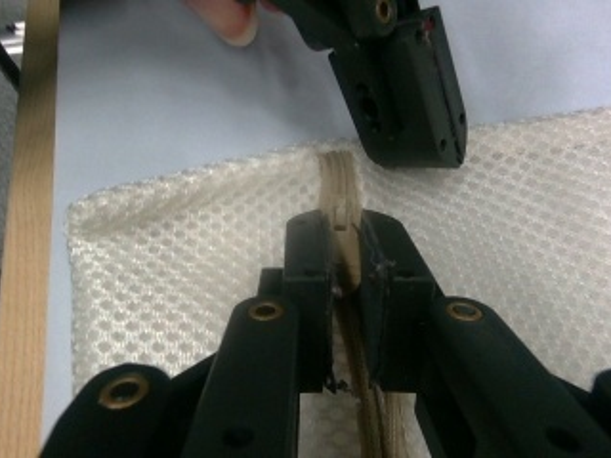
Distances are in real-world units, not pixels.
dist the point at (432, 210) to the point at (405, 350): 5.8 cm
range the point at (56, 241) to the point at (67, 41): 8.3 cm
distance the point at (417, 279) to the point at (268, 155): 5.7 cm
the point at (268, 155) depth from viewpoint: 11.0 cm
